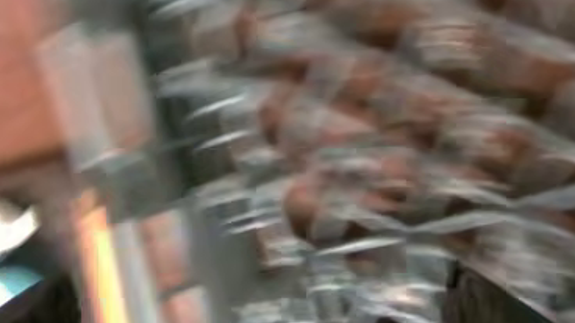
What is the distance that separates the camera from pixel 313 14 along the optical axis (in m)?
0.272

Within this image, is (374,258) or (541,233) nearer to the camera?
(541,233)

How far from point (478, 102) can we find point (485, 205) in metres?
0.050

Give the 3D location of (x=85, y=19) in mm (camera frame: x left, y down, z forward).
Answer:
(97, -68, 232)

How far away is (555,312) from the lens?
250 millimetres

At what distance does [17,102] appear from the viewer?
1.215ft

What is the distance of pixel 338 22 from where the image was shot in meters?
0.269

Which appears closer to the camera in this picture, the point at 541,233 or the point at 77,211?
the point at 541,233

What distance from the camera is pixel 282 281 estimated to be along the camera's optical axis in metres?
0.298

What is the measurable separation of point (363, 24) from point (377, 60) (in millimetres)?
20

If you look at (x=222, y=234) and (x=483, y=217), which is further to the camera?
(x=222, y=234)

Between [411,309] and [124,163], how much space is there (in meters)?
0.164

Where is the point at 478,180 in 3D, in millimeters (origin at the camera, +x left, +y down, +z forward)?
(-93, 9, 256)

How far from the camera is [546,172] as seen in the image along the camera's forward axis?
0.804 ft

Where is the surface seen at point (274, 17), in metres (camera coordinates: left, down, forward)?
(0.008, -0.081, 0.280)

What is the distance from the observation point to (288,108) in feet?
0.933

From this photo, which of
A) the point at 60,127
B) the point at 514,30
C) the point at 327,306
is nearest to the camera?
the point at 514,30

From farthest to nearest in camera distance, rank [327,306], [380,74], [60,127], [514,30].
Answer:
[60,127] > [327,306] > [380,74] > [514,30]

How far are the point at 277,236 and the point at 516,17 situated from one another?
0.168 m

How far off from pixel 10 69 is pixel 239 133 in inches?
8.07

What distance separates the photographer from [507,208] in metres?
0.252

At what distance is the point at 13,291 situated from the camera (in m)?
0.365

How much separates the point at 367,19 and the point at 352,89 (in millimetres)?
38
